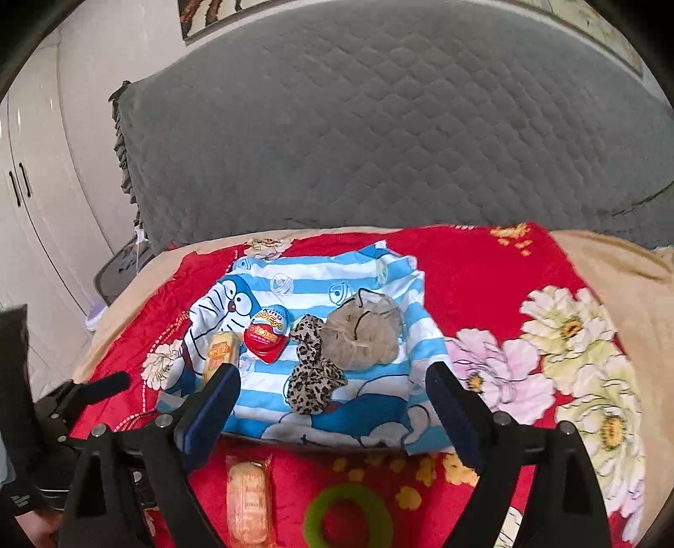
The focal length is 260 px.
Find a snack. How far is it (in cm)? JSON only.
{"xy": [265, 337], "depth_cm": 29.2}
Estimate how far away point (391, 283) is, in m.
0.320
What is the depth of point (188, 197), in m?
0.583
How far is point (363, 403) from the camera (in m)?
0.245
